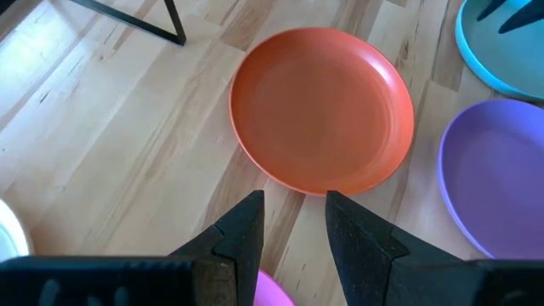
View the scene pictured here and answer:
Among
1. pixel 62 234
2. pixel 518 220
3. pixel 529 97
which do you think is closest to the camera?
pixel 62 234

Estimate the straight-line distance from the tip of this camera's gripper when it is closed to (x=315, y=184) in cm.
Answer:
17.4

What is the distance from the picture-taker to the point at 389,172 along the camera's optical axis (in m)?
0.277

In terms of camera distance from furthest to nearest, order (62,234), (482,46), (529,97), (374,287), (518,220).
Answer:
(482,46), (529,97), (518,220), (62,234), (374,287)

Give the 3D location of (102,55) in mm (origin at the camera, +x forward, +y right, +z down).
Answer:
(318, -200, -116)

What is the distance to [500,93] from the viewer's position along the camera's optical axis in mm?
358

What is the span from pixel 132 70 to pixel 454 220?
1.307ft

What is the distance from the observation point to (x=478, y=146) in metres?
0.325

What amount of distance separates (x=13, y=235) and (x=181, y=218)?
0.465 feet

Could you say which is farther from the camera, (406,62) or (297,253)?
(406,62)

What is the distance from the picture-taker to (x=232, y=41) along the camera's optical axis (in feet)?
1.126

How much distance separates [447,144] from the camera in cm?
30.3

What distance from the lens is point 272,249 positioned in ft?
0.886

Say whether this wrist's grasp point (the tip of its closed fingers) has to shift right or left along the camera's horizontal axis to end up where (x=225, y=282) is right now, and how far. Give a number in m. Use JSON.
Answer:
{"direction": "left", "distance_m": 0.019}

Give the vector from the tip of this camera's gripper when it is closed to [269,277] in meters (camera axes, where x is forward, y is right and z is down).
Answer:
(0.134, -0.014, 0.089)

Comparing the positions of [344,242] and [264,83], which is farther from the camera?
[264,83]

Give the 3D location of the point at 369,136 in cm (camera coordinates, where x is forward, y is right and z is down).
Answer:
(31.0, 10.8, -2.1)

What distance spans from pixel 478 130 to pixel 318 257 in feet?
0.812

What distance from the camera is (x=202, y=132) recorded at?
0.989 ft

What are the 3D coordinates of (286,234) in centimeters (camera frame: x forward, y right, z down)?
(27.6, 1.3, 7.9)

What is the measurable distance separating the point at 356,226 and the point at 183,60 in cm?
31.3

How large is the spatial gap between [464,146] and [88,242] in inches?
16.29

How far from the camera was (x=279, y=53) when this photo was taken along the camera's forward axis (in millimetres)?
322

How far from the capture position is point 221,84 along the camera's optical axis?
32.2 centimetres

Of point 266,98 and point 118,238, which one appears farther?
point 266,98

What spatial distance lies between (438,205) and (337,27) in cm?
25.5

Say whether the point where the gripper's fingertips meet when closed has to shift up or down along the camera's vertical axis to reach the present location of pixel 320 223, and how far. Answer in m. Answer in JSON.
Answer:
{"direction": "down", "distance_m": 0.051}
